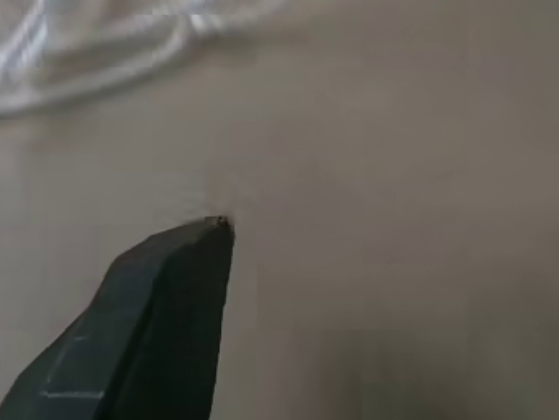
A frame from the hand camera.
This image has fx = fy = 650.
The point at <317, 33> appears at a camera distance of 6.5 in.
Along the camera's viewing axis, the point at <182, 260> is 3.2 in out.
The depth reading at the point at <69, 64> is 6.8 in.
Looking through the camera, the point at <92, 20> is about 7.0 in away.
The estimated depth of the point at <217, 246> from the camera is 3.7 in.
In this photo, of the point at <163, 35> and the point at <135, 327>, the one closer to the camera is the point at <135, 327>.
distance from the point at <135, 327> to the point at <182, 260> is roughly 0.6 in
